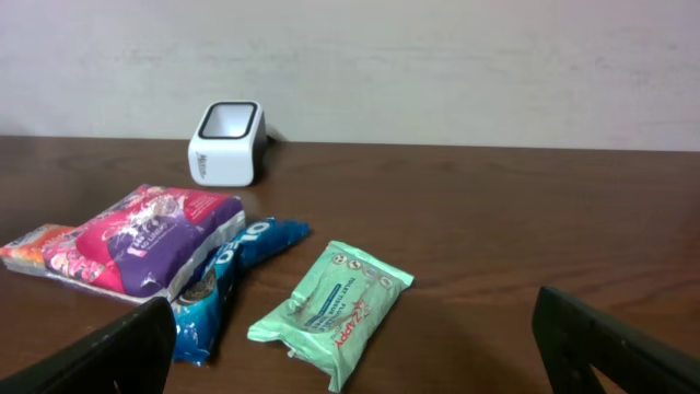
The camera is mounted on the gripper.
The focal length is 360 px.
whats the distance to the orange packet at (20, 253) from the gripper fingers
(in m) 0.390
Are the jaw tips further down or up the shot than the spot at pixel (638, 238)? down
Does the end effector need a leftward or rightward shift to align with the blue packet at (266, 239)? left
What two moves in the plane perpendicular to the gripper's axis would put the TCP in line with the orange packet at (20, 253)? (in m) left 0.310, down 0.116
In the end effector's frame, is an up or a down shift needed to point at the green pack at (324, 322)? down
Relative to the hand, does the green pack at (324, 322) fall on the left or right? left
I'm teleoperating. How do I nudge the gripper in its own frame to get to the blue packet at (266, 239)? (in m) left 0.080, down 0.111, forward 0.225
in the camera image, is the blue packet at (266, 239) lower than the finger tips no
